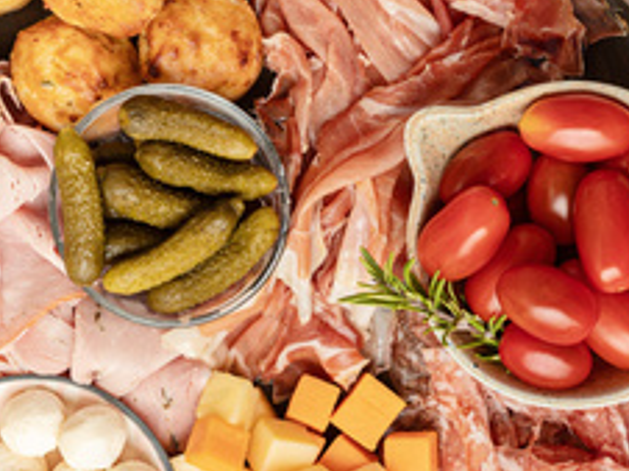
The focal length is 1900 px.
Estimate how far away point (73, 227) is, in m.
0.62
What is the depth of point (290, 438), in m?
0.66
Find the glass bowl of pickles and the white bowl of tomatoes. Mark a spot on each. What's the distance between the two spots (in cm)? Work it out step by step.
Glass bowl of pickles: at (168, 204), depth ≈ 62.1 cm
White bowl of tomatoes: at (571, 241), depth ≈ 61.6 cm
Difference across the image ≈ 13.2 cm
Depth difference = 62.1 - 61.6 = 0.5 cm
Straight-line distance = √(difference across the image² + depth difference²) = √(13.2² + 0.5²) = 13.2 cm
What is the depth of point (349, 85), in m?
0.66
